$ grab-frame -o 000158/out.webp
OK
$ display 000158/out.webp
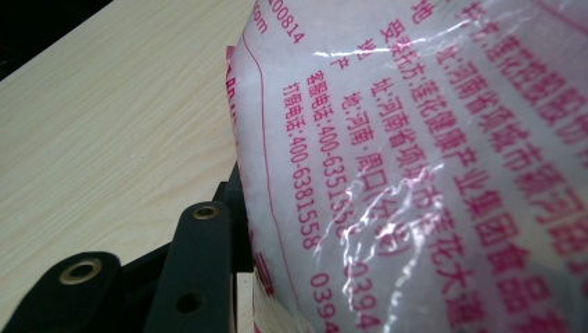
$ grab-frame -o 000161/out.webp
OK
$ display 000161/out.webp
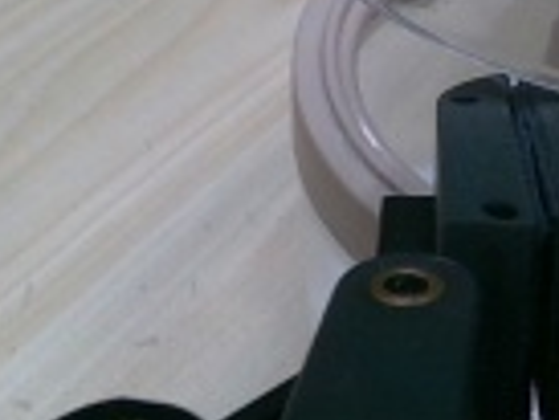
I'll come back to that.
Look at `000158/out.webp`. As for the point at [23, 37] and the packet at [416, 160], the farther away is the point at [23, 37].
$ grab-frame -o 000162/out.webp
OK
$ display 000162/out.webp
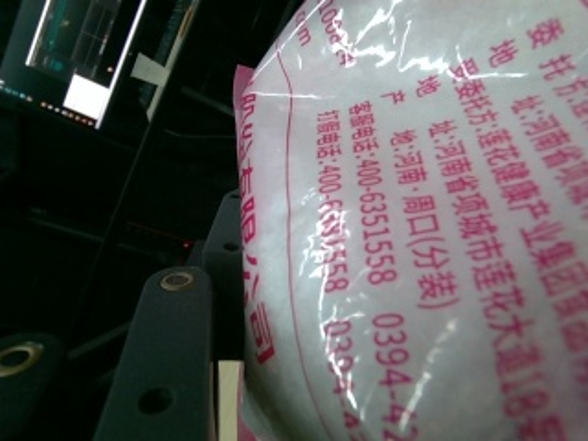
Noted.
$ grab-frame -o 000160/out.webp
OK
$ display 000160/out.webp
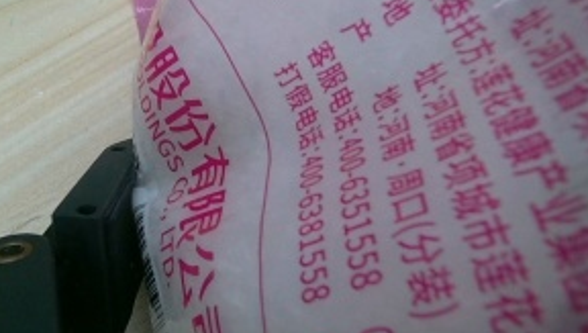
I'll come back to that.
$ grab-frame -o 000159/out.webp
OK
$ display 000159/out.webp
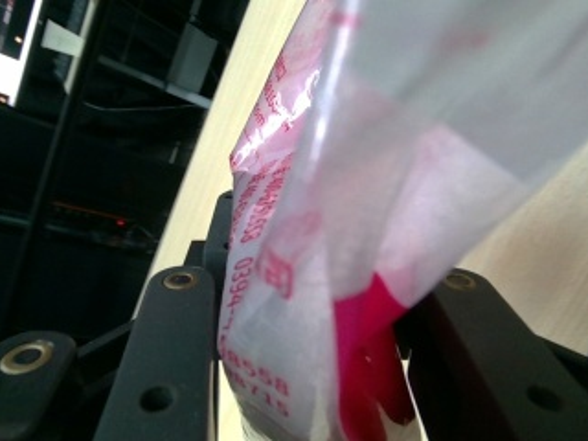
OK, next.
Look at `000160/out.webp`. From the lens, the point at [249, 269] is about 0.062m away.
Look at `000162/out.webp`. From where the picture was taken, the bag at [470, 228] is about 0.065m away.
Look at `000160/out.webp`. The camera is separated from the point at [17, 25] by 0.128m.
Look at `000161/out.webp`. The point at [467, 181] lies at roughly 0.086m from the camera.
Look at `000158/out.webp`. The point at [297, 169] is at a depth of 0.069m.
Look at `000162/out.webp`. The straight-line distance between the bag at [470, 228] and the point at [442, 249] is 0.006m.
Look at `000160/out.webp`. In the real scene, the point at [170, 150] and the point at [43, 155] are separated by 0.051m, point to point.
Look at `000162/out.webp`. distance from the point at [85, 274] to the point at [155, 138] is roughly 0.798m
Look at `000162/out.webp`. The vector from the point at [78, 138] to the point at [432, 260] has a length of 2.193m.
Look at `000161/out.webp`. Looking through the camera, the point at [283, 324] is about 0.214m away.
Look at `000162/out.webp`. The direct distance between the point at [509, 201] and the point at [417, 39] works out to 0.040m.
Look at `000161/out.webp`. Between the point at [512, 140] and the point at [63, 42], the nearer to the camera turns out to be the point at [512, 140].
